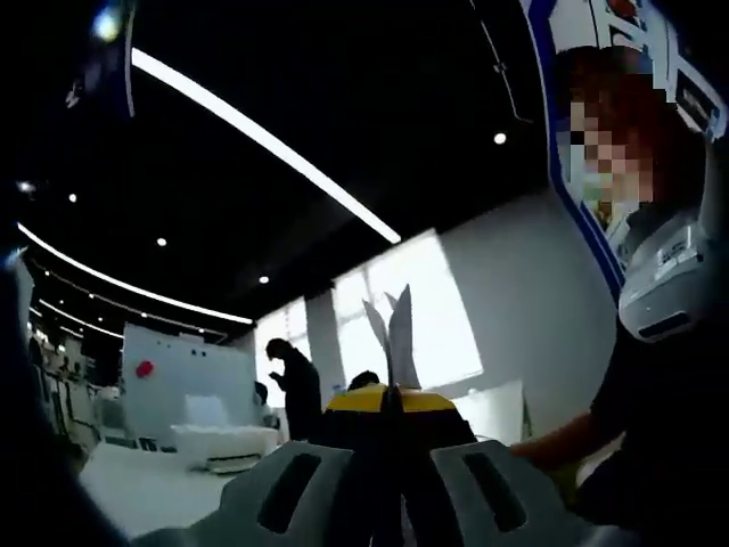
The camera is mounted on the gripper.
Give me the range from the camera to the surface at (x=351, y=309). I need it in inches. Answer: 131.2 in
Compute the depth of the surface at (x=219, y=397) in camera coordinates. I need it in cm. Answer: 99.0 cm
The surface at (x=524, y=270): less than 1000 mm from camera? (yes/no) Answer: no
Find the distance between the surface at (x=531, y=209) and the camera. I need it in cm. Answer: 245.5 cm
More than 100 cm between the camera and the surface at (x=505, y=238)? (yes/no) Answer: yes
